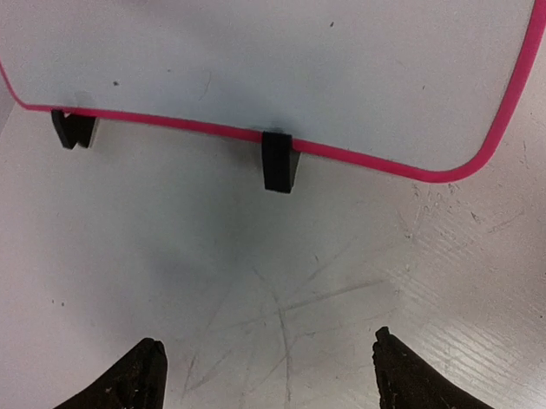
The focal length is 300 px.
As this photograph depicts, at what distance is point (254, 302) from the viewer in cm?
15.9

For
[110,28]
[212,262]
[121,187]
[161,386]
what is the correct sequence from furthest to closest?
[121,187] → [212,262] → [110,28] → [161,386]

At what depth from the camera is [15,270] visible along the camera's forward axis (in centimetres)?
21.4

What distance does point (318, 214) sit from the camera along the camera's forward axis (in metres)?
0.157

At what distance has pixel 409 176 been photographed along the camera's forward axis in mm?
129

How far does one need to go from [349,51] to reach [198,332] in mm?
165

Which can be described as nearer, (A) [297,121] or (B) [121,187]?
(A) [297,121]

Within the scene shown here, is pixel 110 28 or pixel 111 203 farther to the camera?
pixel 111 203

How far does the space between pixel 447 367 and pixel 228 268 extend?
0.138m

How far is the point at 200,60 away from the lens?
118mm

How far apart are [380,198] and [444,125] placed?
5.7 centimetres

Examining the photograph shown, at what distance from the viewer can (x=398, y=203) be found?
148 mm

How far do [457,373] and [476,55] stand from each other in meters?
0.157

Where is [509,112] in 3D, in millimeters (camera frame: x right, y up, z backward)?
(90, 35, -85)

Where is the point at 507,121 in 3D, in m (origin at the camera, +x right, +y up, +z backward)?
(0.091, 0.032, -0.088)

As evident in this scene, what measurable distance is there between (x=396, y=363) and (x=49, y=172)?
284 mm

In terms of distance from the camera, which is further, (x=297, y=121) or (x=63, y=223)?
(x=63, y=223)

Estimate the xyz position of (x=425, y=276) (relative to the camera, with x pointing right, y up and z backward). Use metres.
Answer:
(0.080, -0.038, -0.140)

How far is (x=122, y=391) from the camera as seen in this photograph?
0.222ft

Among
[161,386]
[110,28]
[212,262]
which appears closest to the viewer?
[161,386]

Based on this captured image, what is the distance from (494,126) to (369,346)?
0.122 meters

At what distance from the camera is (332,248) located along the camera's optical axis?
0.153m

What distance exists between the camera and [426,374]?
6.6cm
